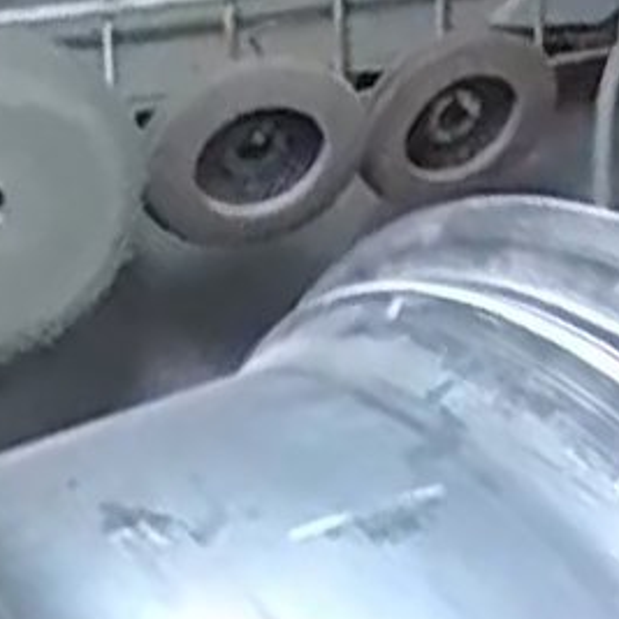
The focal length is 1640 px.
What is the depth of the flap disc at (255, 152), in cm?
68.4
